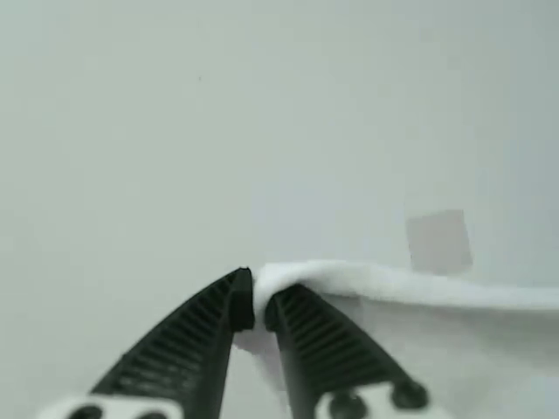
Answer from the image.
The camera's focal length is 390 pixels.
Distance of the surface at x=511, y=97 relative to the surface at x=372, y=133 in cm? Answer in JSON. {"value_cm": 12.0}
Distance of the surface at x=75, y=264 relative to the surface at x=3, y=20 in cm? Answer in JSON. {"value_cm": 21.0}
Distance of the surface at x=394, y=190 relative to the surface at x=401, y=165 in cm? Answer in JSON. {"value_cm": 2.1}
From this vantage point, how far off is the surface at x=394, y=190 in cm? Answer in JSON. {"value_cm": 30.1}
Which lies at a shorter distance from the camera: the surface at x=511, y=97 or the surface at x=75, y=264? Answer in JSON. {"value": "surface at x=75, y=264"}
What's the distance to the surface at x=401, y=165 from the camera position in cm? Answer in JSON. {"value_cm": 30.6}
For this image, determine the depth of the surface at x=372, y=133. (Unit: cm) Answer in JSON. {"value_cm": 31.0}
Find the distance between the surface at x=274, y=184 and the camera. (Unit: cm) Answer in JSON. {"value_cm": 29.8}
